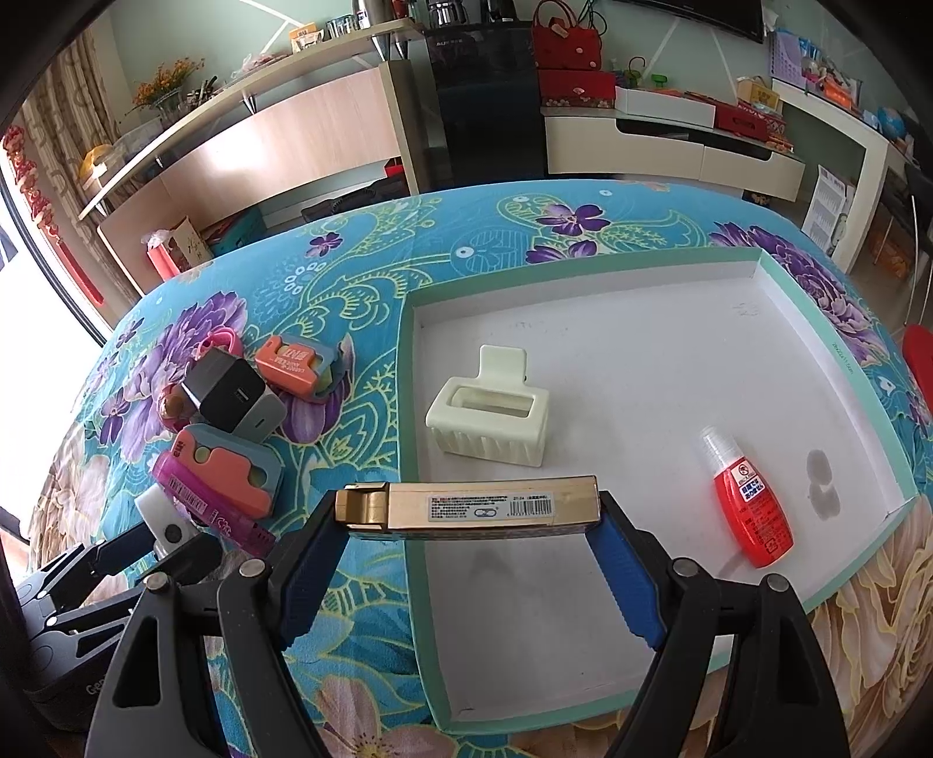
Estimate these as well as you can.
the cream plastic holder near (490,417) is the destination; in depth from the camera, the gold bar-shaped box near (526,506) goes farther
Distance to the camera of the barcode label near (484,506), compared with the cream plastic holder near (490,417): closer.
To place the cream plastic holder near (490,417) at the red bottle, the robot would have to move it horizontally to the right in the image.
